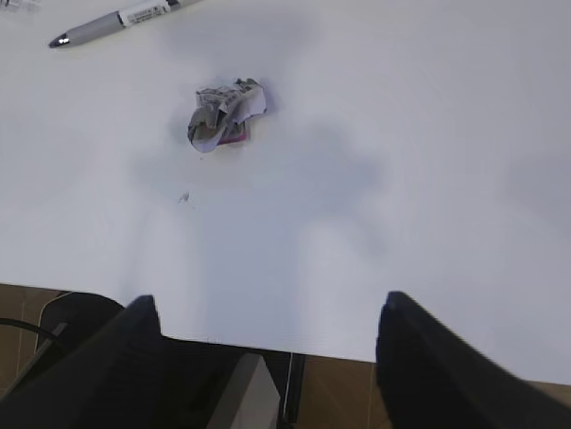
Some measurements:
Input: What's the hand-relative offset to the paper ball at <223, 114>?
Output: 0.023 metres left, 0.007 metres up and 0.193 metres forward to reach the paper ball at <223, 114>.
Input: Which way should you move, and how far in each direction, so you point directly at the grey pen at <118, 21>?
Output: 0.096 metres left and 0.058 metres up should do it.
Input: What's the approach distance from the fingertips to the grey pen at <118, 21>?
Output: 0.248 metres from the fingertips.
